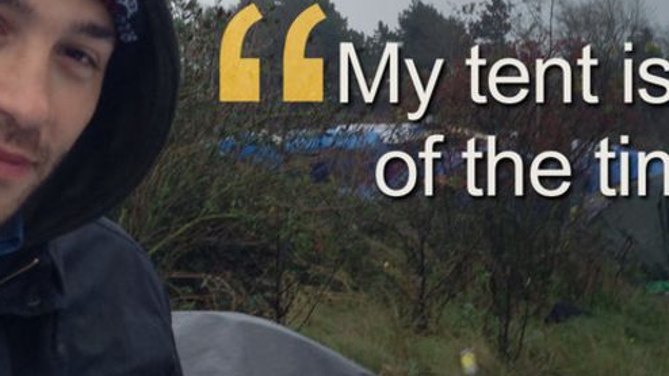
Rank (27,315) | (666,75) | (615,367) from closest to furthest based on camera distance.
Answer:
(27,315) → (615,367) → (666,75)

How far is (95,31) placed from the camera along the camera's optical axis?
156 centimetres

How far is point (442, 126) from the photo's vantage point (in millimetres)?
7936

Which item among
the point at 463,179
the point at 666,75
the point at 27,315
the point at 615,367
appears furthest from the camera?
the point at 666,75

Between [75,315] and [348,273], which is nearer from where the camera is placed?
[75,315]

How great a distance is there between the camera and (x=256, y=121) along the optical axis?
773 cm

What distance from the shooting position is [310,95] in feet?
26.8

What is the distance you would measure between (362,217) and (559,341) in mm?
1727

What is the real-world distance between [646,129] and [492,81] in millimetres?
2241

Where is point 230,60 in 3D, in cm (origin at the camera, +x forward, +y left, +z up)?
(765, 60, 74)

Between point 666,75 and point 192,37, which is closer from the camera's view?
point 192,37

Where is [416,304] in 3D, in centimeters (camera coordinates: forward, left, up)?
(767, -47, -68)

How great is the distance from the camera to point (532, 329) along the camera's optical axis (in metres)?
7.37

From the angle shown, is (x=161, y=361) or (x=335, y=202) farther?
(x=335, y=202)

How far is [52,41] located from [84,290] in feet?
1.08

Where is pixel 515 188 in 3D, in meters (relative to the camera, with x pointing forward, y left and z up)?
(7.38, -1.00, -0.01)

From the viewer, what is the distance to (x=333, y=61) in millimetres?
10362

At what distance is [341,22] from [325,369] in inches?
602

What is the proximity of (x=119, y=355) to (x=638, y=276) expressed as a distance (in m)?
8.45

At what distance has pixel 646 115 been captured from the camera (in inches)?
369

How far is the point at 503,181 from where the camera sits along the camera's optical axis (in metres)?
7.45

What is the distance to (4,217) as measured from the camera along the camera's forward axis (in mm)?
1471

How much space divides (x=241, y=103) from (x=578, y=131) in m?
1.96
